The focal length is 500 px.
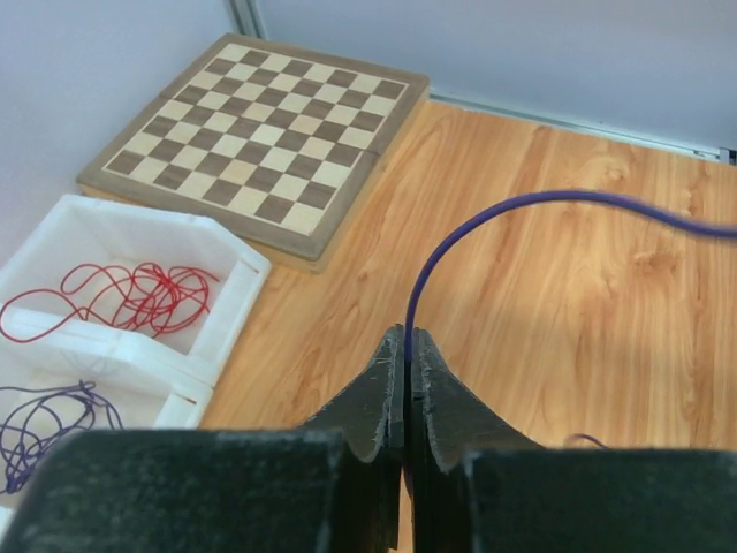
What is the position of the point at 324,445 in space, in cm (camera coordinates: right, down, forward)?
(-0.3, 1.2, 3.5)

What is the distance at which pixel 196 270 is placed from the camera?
47.4 centimetres

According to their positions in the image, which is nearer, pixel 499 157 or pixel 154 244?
pixel 154 244

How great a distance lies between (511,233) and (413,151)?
15.3 cm

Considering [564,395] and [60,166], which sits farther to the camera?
[60,166]

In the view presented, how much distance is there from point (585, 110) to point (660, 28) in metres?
0.126

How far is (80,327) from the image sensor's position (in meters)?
0.374

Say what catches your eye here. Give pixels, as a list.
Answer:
- thin dark purple cable (409, 315)

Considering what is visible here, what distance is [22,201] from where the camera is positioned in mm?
511

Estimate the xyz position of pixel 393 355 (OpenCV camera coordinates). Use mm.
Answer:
(6, 18, 116)

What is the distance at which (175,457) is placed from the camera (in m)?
0.034

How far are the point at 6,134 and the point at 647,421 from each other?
60.8cm

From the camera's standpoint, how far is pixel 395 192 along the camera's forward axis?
1.726 feet

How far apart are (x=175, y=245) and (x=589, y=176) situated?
0.416 m

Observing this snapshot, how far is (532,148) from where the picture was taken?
544 mm

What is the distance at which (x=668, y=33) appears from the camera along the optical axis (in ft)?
1.658

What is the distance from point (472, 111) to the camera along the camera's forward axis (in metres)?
0.586

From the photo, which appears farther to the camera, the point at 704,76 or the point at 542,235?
the point at 704,76
